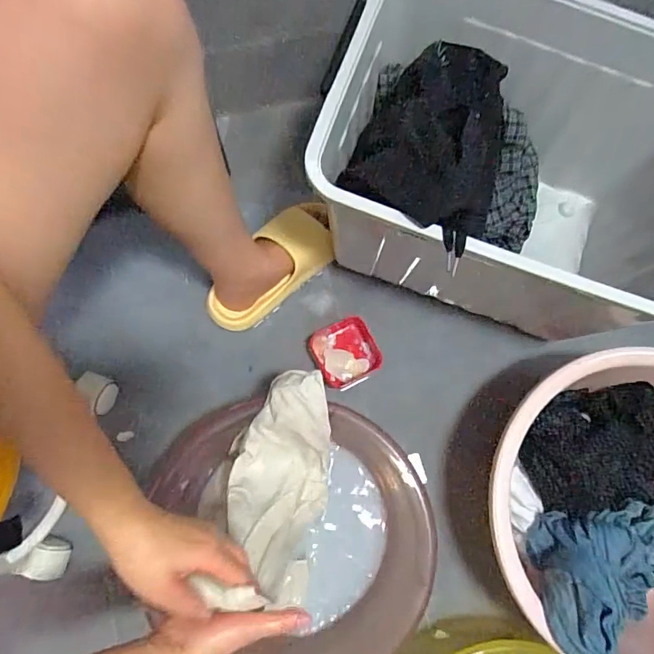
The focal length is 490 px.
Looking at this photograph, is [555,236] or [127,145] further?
[555,236]

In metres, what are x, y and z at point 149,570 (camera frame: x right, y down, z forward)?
(-0.137, 0.190, 0.373)

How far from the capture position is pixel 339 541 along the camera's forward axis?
65.9 centimetres

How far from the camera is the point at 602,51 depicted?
57.1 centimetres

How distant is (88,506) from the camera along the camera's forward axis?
1.219 feet

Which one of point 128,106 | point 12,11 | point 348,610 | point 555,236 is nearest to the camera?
point 12,11

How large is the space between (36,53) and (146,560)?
0.372 meters

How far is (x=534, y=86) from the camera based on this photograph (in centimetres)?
65.4

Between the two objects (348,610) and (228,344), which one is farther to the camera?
(228,344)

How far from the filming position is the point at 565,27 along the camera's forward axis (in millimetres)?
565

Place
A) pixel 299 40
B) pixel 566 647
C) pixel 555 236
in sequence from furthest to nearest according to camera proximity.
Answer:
1. pixel 555 236
2. pixel 299 40
3. pixel 566 647

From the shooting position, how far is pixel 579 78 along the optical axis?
614 mm

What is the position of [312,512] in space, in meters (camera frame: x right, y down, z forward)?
(-0.018, 0.243, 0.619)

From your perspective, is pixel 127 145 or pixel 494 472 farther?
pixel 494 472

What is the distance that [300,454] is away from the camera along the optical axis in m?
0.600

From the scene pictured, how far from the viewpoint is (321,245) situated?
0.716m

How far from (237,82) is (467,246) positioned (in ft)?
1.683

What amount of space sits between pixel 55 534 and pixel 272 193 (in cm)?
60.3

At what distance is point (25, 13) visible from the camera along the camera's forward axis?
0.331m

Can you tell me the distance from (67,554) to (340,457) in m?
0.383

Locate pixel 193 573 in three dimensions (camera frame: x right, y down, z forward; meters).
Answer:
(-0.110, 0.203, 0.393)

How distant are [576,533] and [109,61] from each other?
2.190ft

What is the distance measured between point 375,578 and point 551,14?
2.359 feet
